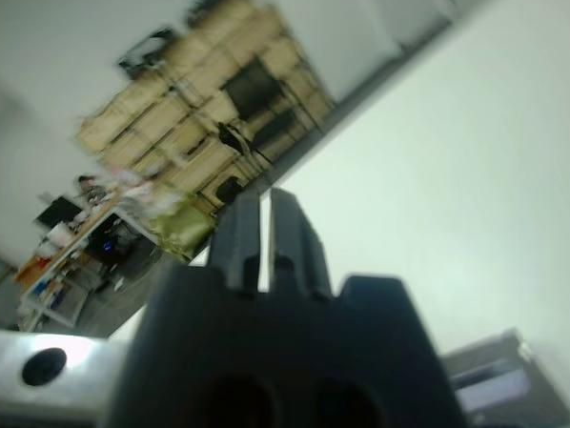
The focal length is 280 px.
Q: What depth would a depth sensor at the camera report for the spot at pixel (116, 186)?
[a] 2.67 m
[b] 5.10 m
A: [a] 2.67 m
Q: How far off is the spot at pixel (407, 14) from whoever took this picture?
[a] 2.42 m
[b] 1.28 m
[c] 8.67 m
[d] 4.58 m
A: [a] 2.42 m
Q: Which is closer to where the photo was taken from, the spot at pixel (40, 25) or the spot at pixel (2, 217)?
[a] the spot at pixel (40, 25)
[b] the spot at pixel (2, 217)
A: [a] the spot at pixel (40, 25)
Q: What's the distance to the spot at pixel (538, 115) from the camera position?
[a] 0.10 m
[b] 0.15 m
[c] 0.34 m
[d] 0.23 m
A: [c] 0.34 m
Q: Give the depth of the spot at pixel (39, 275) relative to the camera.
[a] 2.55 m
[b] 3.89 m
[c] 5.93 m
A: [a] 2.55 m
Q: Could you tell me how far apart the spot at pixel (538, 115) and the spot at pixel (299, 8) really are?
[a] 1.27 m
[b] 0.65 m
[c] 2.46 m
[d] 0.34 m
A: [c] 2.46 m
